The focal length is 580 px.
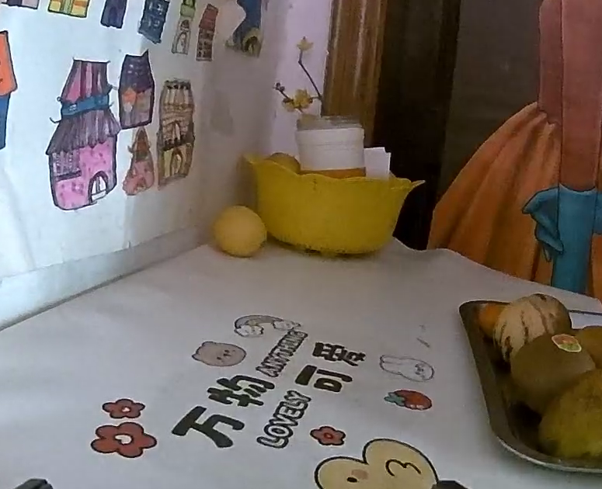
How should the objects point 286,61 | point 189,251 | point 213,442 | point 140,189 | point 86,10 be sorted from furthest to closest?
1. point 286,61
2. point 189,251
3. point 140,189
4. point 86,10
5. point 213,442

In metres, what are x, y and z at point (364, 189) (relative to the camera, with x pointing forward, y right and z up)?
(0.635, 0.070, 0.062)

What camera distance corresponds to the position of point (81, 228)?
0.411 m

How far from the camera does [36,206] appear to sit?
14.25 inches

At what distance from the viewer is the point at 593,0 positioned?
2.847 feet

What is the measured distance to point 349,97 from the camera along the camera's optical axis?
80.3 cm

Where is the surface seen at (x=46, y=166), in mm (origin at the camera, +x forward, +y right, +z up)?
(371, -174, 59)

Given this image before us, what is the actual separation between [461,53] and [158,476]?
0.916 metres

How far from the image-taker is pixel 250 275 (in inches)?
22.42

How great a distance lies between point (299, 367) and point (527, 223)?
0.738 meters

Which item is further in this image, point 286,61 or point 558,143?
point 558,143

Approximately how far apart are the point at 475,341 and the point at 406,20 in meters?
0.715

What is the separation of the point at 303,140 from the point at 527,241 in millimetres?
512

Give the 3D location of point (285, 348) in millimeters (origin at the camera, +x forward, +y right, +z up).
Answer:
(402, -11, -73)

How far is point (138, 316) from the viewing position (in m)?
0.415

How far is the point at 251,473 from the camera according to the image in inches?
9.73

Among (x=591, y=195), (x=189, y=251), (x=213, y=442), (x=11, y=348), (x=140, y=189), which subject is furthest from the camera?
(x=591, y=195)

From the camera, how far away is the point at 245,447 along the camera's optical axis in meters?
0.268

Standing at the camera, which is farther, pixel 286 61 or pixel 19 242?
pixel 286 61

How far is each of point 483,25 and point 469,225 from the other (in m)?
0.364

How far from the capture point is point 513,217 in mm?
983

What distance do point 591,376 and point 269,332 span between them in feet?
0.773

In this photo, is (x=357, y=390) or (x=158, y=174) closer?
(x=357, y=390)
